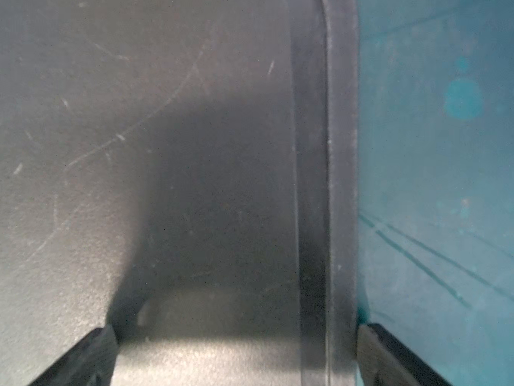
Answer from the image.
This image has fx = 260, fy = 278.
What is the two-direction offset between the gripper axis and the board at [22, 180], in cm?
Move 7.2 cm to the left and 5.5 cm up.
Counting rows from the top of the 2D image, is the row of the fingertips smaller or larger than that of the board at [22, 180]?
The row number is larger for the fingertips.
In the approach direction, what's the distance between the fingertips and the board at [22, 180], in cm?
About 1.9 cm.
